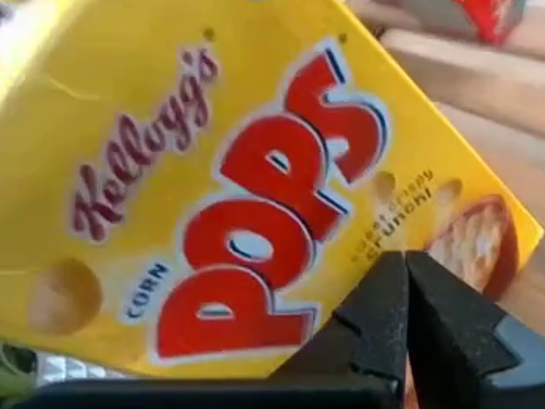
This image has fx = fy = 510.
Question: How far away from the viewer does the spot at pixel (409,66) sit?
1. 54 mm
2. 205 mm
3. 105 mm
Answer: 2

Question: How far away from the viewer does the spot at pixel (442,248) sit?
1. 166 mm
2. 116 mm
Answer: 2

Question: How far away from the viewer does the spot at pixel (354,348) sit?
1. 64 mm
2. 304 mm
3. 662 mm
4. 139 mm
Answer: 1

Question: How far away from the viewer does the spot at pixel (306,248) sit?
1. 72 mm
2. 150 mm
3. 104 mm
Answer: 3

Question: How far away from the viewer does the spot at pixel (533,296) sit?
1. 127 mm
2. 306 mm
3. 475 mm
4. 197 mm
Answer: 1

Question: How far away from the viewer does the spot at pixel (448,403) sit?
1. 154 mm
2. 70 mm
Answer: 2

